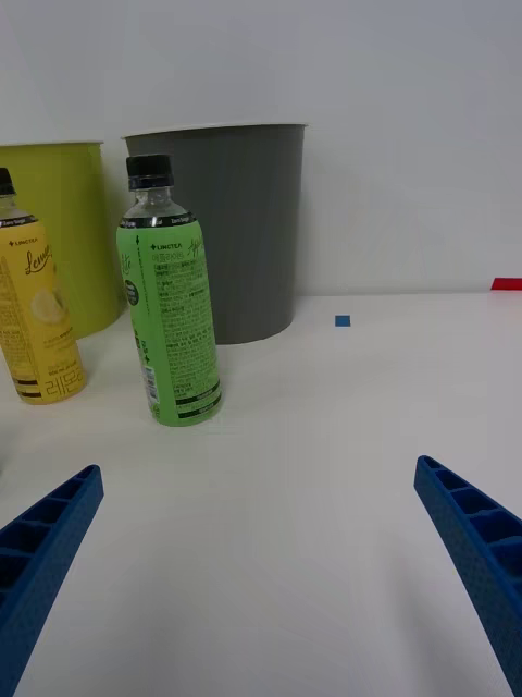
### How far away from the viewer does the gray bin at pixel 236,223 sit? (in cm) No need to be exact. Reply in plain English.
Looking through the camera, the gray bin at pixel 236,223 is about 44 cm away.

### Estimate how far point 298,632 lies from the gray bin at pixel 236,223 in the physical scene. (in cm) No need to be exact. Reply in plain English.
In the real scene, the gray bin at pixel 236,223 and point 298,632 are separated by 36 cm, point to point.

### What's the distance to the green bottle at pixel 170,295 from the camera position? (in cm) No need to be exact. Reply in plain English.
The camera is separated from the green bottle at pixel 170,295 by 31 cm.

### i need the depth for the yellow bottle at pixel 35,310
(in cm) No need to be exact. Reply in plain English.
The scene depth at the yellow bottle at pixel 35,310 is 37 cm.

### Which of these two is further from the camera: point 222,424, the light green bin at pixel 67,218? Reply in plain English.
Of the two, point 222,424 and the light green bin at pixel 67,218, the farther is the light green bin at pixel 67,218.

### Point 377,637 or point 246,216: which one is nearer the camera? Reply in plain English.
Between point 377,637 and point 246,216, the lens is nearest to point 377,637.

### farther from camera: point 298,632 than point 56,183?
no

